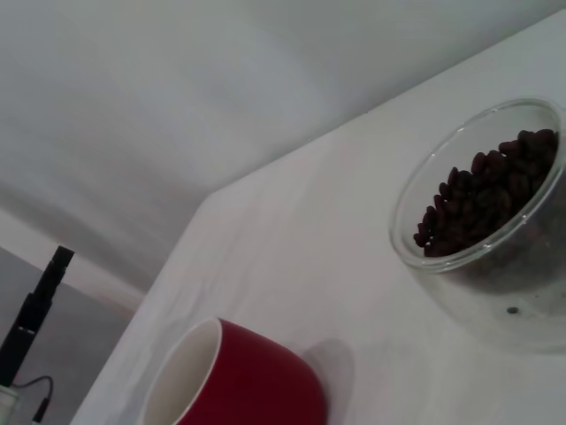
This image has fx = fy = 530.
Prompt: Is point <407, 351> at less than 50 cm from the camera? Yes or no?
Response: yes

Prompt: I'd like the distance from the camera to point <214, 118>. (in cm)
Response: 69.3 cm

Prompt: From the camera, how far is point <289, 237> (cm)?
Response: 53.2 cm

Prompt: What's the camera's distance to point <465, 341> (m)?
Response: 0.276 m

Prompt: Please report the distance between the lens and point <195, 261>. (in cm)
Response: 74.2 cm

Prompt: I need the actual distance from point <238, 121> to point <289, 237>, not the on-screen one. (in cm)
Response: 21.3 cm

